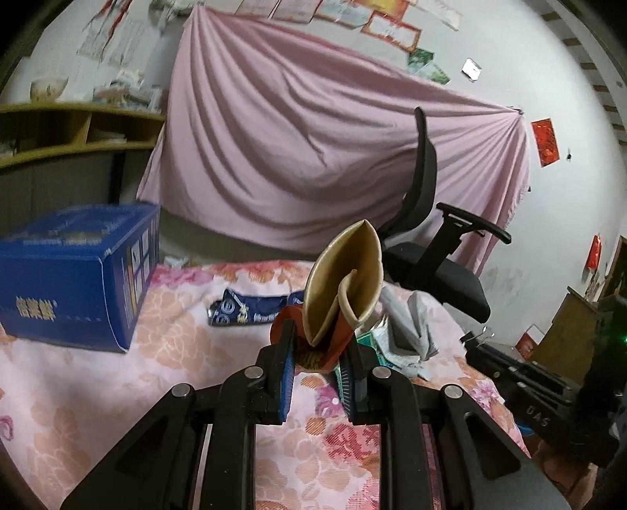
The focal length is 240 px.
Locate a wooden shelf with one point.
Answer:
(71, 130)

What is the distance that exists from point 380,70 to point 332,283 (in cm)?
112.0

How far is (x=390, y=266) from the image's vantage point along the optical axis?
0.735 m

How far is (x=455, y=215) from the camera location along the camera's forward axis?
55.1 cm

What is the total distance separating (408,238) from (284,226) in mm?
601

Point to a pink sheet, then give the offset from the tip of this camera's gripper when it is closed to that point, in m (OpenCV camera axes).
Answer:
[314,137], offset (-0.003, -0.570, 0.786)

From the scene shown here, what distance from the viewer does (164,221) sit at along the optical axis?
1071 mm

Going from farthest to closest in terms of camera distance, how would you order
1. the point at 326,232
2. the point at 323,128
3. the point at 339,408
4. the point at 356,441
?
the point at 326,232 → the point at 323,128 → the point at 339,408 → the point at 356,441

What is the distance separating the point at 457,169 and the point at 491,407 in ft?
3.837

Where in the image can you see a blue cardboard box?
[75, 275]

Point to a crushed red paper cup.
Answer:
(345, 283)

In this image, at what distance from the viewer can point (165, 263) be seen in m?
1.058

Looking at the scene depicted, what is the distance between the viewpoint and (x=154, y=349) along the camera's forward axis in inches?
5.66

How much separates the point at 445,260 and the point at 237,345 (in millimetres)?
967

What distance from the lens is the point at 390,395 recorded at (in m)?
0.062

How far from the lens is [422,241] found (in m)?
1.134

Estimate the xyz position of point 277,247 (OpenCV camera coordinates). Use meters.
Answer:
(-0.170, -0.079, 1.092)

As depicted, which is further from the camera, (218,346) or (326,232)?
(326,232)

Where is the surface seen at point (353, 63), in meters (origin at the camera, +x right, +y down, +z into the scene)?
(0.167, -0.867, 0.759)

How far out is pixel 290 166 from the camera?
3.120ft

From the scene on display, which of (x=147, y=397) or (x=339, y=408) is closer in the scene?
(x=147, y=397)
